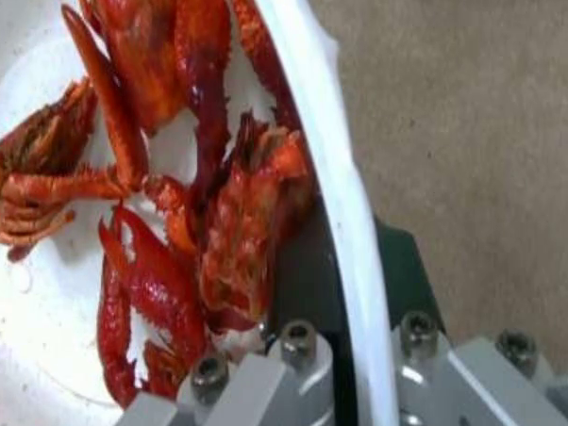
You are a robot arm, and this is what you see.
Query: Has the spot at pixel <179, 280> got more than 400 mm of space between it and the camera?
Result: no
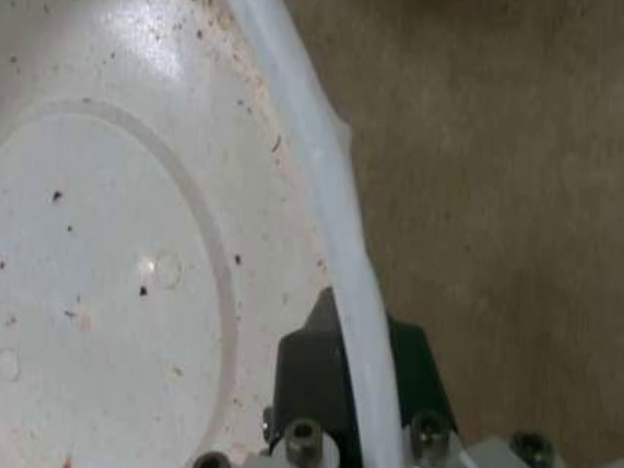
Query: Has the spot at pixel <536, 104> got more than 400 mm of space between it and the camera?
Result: yes
